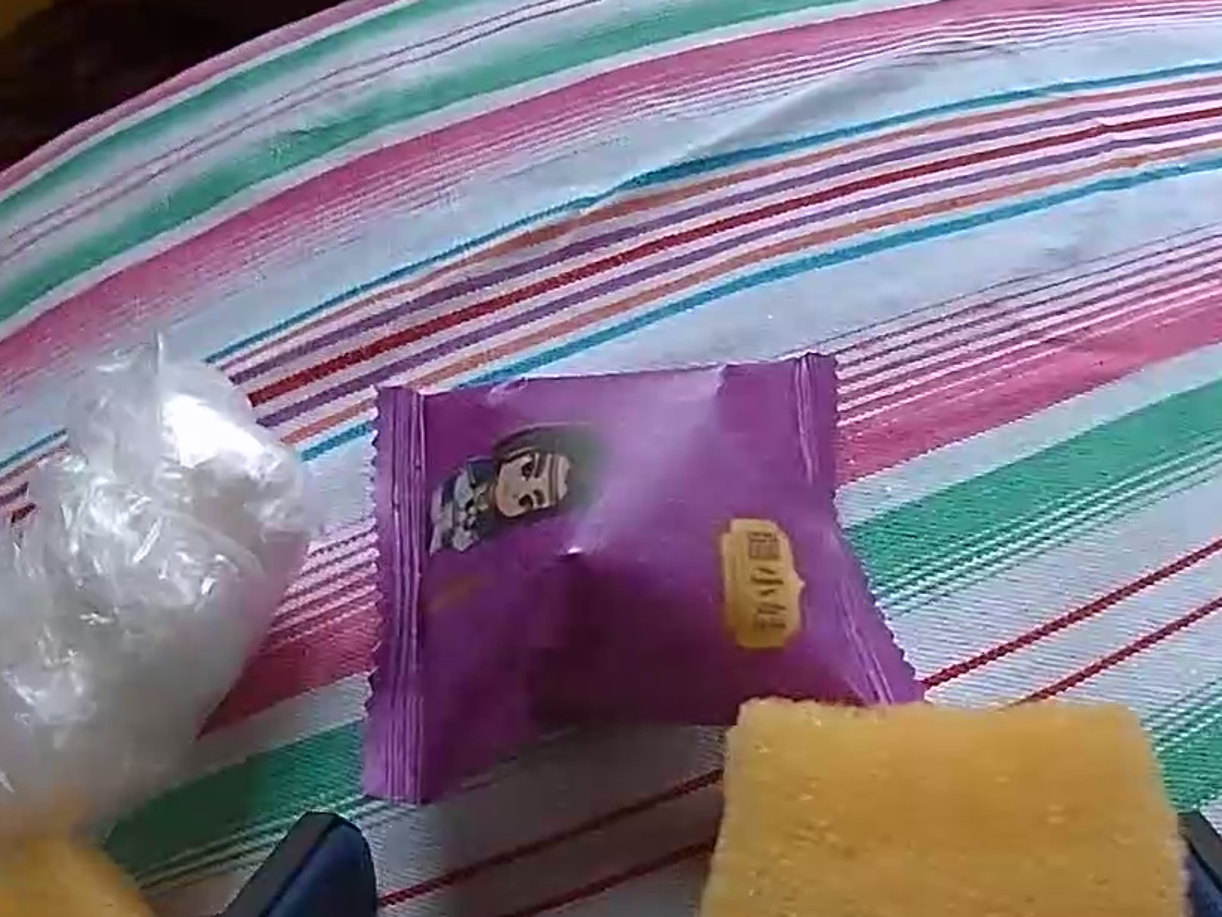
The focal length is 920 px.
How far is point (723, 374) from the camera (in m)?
0.115
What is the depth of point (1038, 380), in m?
0.139
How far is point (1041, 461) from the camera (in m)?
0.132
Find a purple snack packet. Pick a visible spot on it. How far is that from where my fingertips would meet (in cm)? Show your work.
Where the fingertips would meet: pixel (755, 802), depth ≈ 12.9 cm
Purple snack packet: pixel (621, 584), depth ≈ 9.7 cm
Ahead = object depth − fingertip depth = 9.7 − 12.9 = -3.2 cm
Right of the fingertips ≈ -1.4 cm
Down from the fingertips ≈ -3.3 cm
Straight-line distance = √(ahead² + right² + down²) = √((-3.2)² + (-1.4)² + (-3.3)²) = 4.8 cm
